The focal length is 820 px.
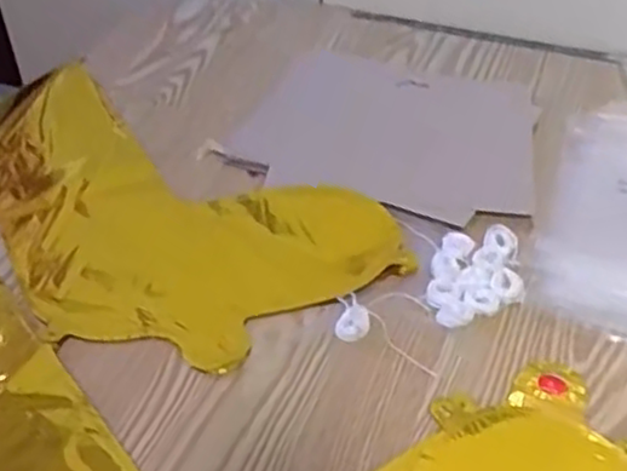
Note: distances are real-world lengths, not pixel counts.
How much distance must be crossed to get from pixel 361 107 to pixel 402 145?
0.210 ft

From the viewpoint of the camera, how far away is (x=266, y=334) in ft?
1.67

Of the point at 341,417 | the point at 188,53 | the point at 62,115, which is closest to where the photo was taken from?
the point at 341,417

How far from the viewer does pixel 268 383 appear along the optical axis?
1.573ft

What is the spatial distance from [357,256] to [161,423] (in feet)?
0.59

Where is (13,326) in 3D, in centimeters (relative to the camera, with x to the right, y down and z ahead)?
(-19.4, 5.8, 51.1)

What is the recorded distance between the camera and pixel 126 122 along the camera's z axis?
2.258 ft

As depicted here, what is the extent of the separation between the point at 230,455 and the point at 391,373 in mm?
109

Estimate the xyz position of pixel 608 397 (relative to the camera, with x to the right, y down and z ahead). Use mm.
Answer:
(167, 93, 473)

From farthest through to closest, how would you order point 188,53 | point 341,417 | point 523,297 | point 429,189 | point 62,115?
point 188,53, point 62,115, point 429,189, point 523,297, point 341,417

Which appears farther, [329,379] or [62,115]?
[62,115]

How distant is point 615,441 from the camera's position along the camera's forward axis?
447 mm

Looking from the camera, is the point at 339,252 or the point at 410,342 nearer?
the point at 410,342

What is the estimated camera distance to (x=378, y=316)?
517 millimetres

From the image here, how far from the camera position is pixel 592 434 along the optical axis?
17.67 inches

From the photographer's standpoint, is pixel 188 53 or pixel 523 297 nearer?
pixel 523 297

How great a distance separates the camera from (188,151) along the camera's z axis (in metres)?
0.66

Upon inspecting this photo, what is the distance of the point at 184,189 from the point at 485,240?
0.22 m

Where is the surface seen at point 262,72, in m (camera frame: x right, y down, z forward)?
(-0.048, -0.147, 0.749)

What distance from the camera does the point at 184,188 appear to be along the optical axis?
0.62 meters

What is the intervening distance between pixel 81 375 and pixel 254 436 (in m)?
0.12

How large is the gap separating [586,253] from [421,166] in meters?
0.13

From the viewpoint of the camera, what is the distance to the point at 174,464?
0.44m
